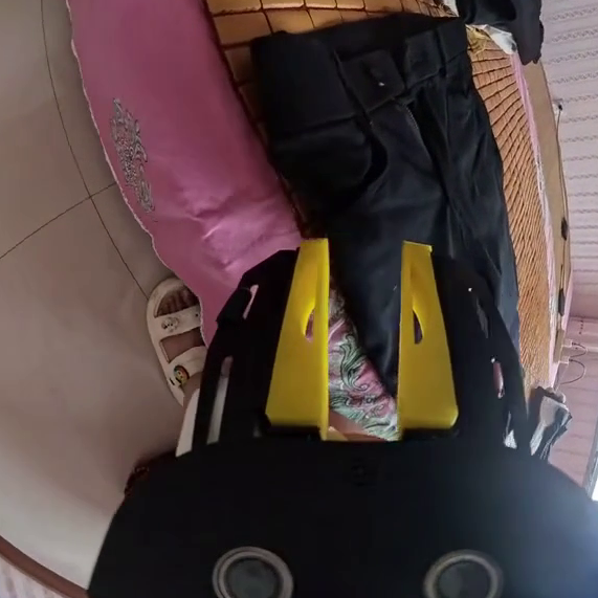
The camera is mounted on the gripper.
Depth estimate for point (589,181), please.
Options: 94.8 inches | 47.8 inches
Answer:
47.8 inches
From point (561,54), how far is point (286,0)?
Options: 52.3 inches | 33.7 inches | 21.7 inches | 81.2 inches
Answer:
81.2 inches
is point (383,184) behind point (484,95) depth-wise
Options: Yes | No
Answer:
No
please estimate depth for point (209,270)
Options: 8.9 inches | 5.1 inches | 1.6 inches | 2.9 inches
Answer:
8.9 inches
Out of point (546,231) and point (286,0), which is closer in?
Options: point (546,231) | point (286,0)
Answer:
point (286,0)
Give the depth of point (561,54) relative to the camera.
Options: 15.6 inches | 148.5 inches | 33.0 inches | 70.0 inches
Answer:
33.0 inches
